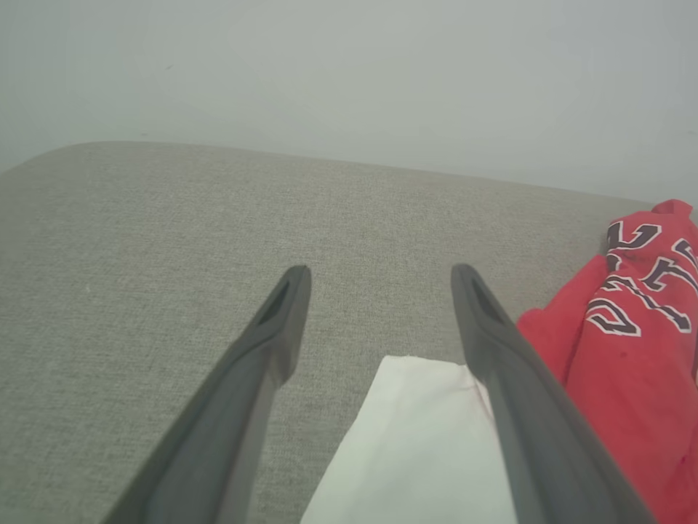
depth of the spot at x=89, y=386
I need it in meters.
0.194 meters
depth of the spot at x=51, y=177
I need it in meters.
0.367 meters
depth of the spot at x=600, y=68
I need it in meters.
0.483 meters
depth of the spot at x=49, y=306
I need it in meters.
0.232 meters
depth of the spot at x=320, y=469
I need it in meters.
0.168 meters
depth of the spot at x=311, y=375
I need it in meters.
0.200 meters
